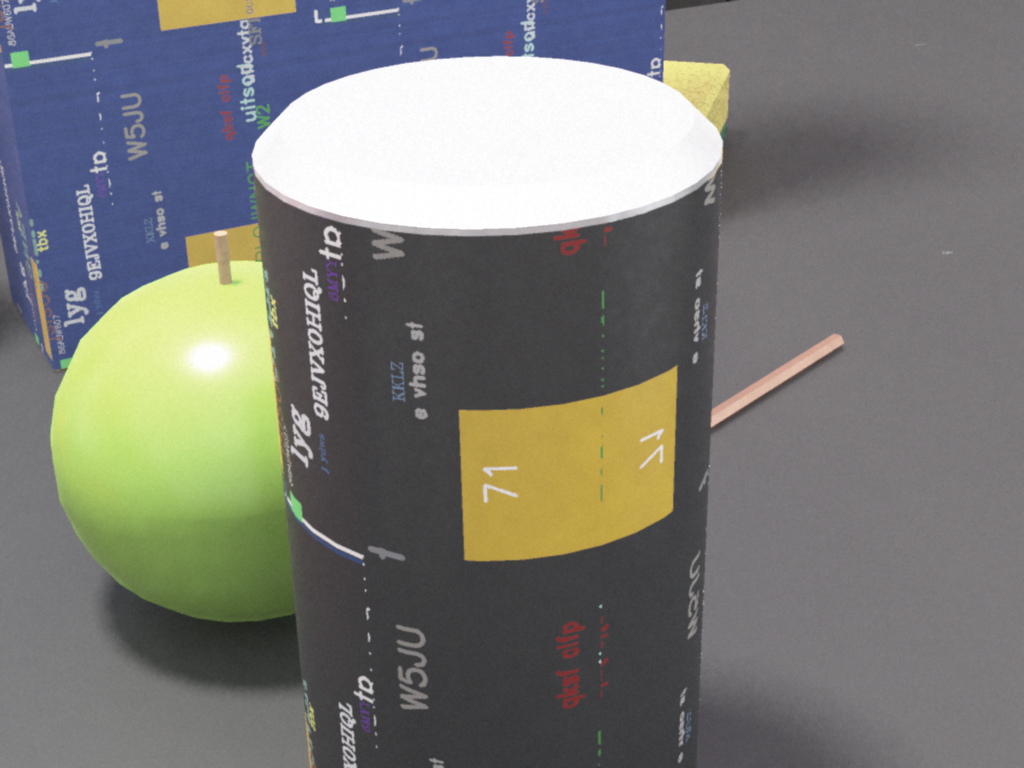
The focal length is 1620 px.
So how far away from us is the spot at pixel 560,450 in this picture? I need it in inches. Answer in JSON.
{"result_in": 8.5}
depth of the can at 494,409
I need it in inches. Answer in JSON.
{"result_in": 8.3}
Farther one, the spot at pixel 659,702 or the spot at pixel 183,731? Answer in JSON.
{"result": "spot at pixel 183,731"}
Which is the closer of the two, the spot at pixel 6,213 or the spot at pixel 395,208? Answer in JSON.
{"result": "spot at pixel 395,208"}
